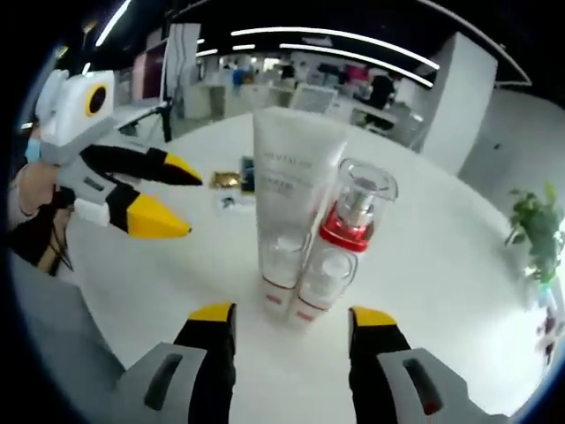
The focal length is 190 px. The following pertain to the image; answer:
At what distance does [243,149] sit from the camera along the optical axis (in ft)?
1.553

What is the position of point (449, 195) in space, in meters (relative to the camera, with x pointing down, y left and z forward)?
(-0.098, -0.598, 0.525)

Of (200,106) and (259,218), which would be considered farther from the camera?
(200,106)

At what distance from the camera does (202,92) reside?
2.589 meters

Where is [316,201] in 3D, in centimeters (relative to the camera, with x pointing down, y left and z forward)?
(-1.3, -1.6, 12.6)

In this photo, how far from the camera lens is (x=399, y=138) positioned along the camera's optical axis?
5.530 ft

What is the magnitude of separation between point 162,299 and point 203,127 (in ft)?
2.143

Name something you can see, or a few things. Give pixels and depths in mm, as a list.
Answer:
- pump bottle (353, 212): 112 mm
- small bottles (322, 277): 108 mm
- tube (296, 190): 124 mm

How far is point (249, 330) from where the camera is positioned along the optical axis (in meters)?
0.176

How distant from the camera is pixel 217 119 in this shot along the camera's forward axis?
2.873 meters

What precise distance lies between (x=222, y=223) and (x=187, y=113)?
153.37 inches

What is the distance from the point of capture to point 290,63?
9.143ft

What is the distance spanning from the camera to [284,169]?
118mm

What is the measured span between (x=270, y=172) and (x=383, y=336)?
0.117 m

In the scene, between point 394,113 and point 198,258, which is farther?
point 394,113

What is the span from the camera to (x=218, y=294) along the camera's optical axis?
199mm

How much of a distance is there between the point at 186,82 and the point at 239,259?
160.87 inches

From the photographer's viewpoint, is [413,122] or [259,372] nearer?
[259,372]
